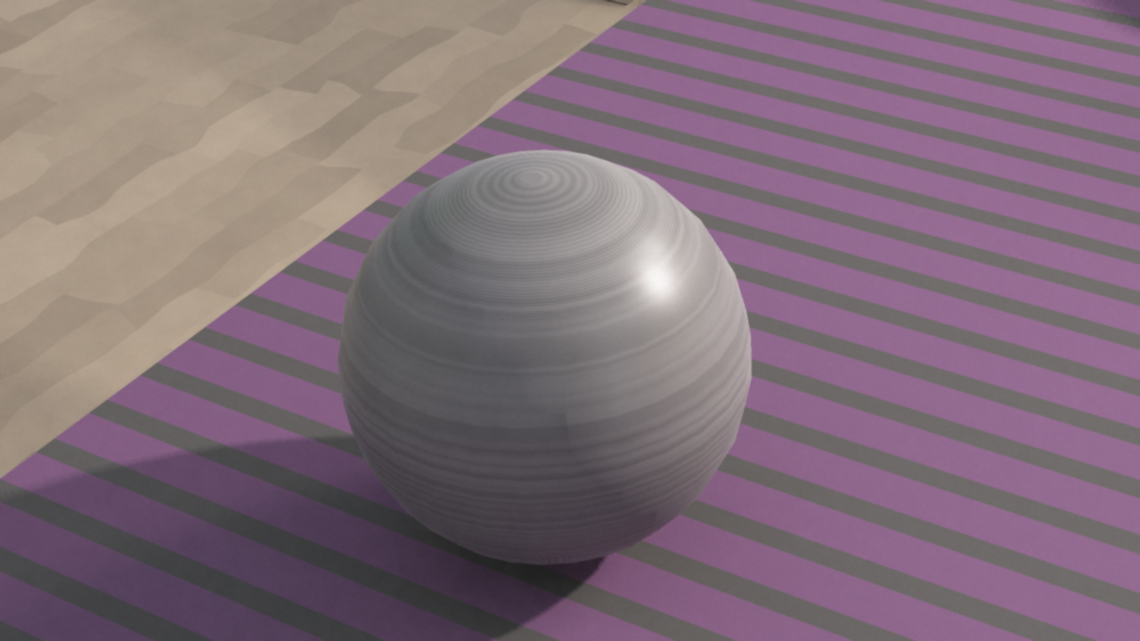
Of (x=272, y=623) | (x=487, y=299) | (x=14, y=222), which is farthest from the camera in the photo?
(x=14, y=222)

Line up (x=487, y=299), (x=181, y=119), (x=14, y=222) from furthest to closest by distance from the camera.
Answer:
(x=181, y=119) → (x=14, y=222) → (x=487, y=299)

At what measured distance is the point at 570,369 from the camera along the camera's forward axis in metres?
0.330

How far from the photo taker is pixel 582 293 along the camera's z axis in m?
0.332

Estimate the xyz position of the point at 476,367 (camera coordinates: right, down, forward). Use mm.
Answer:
(-14, 7, 331)

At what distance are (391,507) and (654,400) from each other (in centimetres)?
7.1

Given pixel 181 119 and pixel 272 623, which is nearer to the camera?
pixel 272 623

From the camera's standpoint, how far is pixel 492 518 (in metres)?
0.342

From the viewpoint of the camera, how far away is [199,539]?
38.3cm

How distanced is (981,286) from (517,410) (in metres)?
0.137

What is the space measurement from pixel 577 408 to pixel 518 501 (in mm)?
18

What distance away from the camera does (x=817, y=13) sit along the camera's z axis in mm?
538

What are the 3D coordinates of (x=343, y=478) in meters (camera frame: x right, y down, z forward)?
(-0.040, 0.028, 0.395)

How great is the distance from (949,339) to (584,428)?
0.112 meters

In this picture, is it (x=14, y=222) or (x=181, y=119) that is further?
(x=181, y=119)

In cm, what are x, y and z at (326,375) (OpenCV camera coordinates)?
(-4.6, 1.0, 42.2)

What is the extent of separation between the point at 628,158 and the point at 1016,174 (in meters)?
0.082

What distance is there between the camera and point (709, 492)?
385 mm

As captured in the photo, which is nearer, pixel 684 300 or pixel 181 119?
pixel 684 300

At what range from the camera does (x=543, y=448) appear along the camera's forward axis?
33.3cm

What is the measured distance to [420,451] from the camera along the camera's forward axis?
339mm

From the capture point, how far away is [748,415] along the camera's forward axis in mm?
404

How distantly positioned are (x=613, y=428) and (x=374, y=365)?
3.8 centimetres
